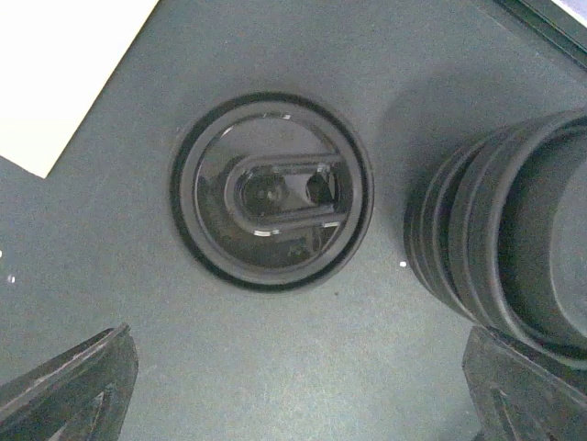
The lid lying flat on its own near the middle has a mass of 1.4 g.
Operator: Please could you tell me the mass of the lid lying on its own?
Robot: The lid lying on its own has a mass of 1.4 g.
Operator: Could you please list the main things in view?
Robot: Round lid, stacked round rimmed items, pale sheet, gripper tips, grey surface
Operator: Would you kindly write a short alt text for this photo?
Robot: A round plastic lid lies on a dark grey surface beside a stack of round, rimmed items, with gripper tips at the lower edges.
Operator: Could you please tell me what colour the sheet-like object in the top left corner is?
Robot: It is a creamy white.
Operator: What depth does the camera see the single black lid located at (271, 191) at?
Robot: ~5.7 in
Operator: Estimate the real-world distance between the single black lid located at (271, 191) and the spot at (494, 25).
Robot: ~5.0 in
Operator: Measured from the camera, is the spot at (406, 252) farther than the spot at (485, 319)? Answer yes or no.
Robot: yes
